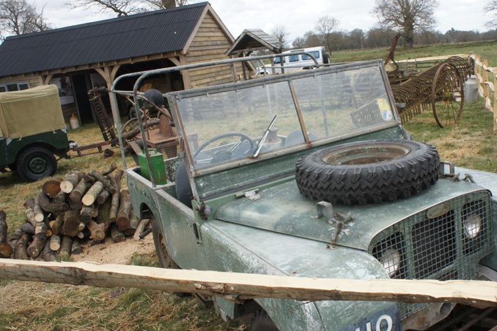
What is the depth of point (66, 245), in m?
6.535
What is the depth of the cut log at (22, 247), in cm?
651.6
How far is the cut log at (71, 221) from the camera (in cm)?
667.6
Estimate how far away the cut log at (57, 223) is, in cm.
673.4
